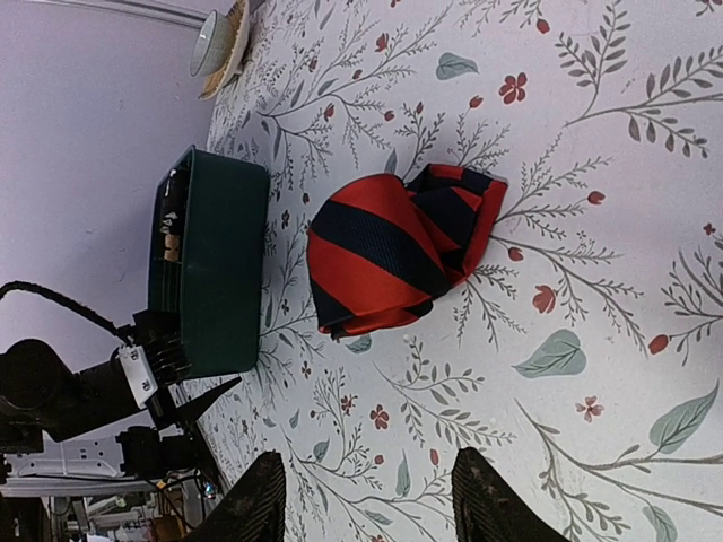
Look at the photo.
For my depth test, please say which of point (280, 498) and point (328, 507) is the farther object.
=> That would be point (328, 507).
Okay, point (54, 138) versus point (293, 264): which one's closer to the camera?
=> It's point (293, 264).
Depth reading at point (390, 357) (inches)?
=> 8.8 inches.
